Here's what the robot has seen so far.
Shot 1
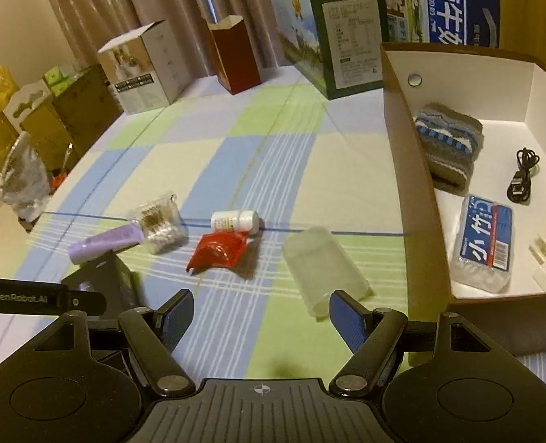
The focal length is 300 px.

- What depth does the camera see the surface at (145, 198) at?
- 0.414 m
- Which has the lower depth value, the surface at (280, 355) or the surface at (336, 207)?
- the surface at (280, 355)
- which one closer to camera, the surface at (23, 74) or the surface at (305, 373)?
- the surface at (305, 373)
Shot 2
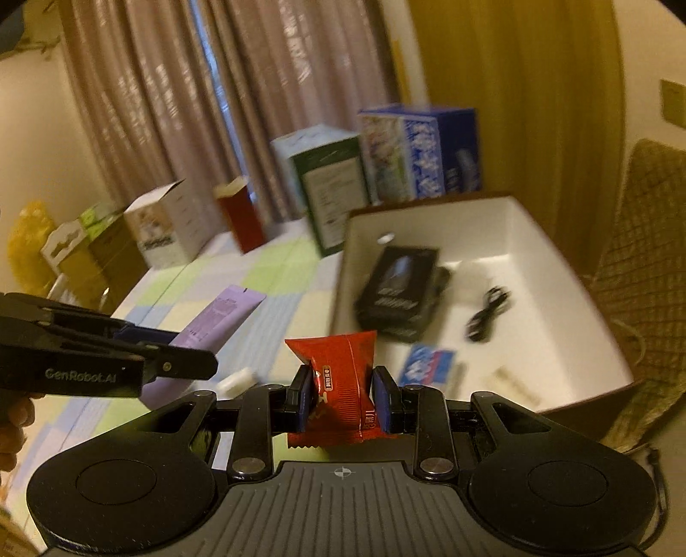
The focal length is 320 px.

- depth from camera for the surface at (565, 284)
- 0.278 m
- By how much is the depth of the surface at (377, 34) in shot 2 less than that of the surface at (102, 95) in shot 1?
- 0.192 m
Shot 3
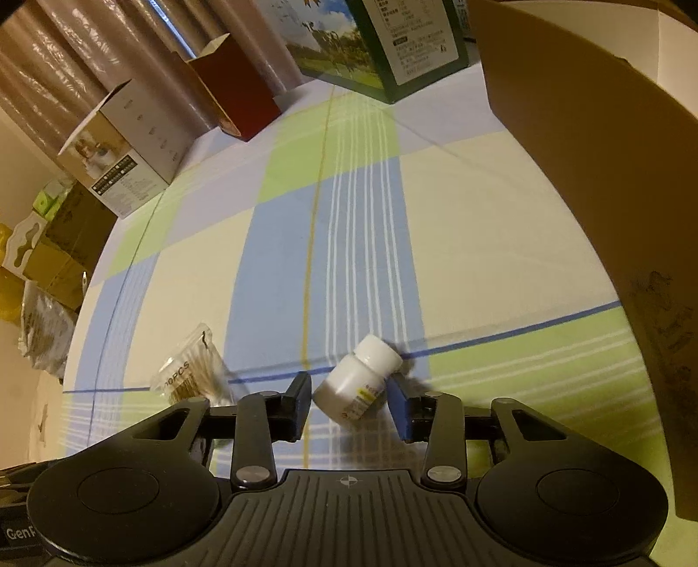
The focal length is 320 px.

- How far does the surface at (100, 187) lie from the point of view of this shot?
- 0.400 m
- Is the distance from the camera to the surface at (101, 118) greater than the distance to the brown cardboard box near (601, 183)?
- yes
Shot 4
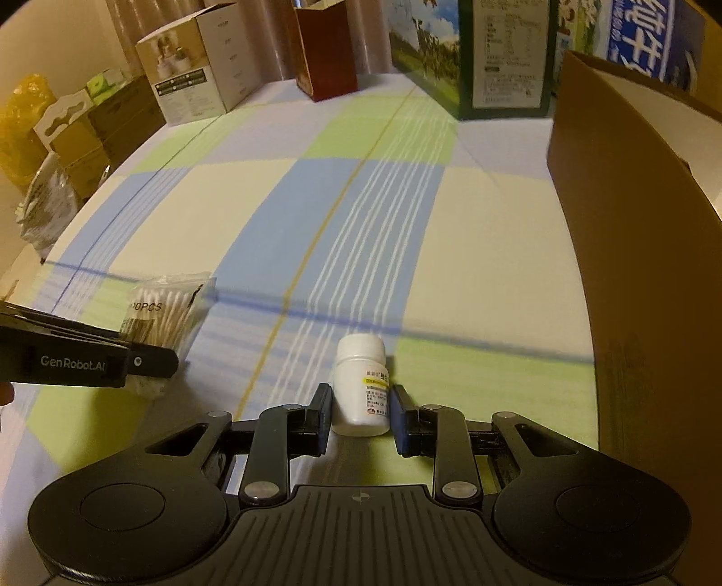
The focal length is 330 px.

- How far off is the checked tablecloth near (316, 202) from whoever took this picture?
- 0.268 m
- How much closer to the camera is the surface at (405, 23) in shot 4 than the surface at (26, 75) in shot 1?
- 0.861 m
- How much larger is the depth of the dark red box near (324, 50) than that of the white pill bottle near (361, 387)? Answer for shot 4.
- 0.206 m
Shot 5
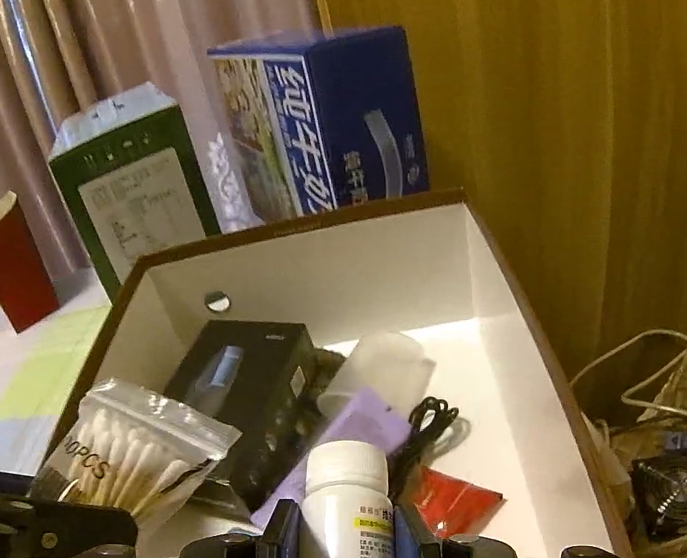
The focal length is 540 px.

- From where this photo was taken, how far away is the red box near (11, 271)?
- 0.574 m
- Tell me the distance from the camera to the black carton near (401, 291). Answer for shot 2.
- 0.377 m
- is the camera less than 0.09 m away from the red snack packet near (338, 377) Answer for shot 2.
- no
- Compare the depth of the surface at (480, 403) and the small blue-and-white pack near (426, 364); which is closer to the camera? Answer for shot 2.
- the surface at (480, 403)
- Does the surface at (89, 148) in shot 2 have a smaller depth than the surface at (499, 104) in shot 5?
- no
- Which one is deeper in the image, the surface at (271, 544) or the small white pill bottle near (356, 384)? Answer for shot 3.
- the small white pill bottle near (356, 384)
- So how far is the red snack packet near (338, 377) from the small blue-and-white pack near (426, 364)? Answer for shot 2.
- 0.215 m
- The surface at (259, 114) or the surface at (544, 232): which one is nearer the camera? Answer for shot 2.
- the surface at (544, 232)
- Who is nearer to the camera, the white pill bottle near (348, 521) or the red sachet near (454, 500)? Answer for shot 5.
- the white pill bottle
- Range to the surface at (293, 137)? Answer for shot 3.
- 0.347 m
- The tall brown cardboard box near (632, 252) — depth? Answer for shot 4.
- 0.123 m
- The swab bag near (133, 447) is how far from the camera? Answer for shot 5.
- 0.175 m
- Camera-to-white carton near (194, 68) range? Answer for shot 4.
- 0.363 m
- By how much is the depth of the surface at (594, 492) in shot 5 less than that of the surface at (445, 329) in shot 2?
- 0.221 m
